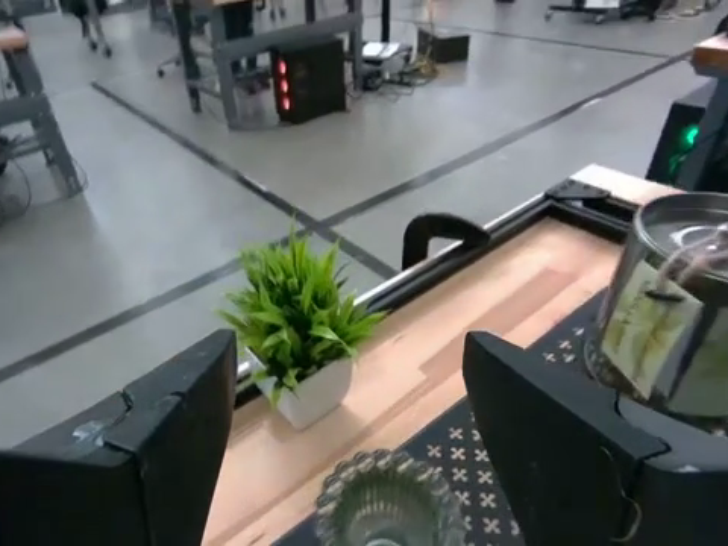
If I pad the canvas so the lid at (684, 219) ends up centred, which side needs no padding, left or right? left
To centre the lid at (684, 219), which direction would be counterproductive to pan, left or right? left
